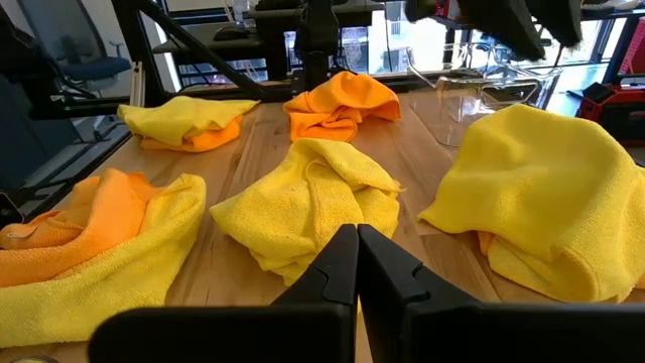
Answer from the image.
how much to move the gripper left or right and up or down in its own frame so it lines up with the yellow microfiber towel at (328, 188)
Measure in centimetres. It's 1.2 centimetres left and 5.9 centimetres down in the gripper's frame.
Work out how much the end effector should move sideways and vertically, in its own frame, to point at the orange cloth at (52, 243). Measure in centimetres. The in-plane displacement from the gripper axis to the orange cloth at (52, 243) amounts to 23.1 centimetres left and 8.0 centimetres down.
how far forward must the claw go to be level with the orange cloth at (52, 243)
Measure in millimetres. 128 millimetres from the fingertips.
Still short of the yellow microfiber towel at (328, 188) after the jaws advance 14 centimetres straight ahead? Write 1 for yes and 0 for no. 1
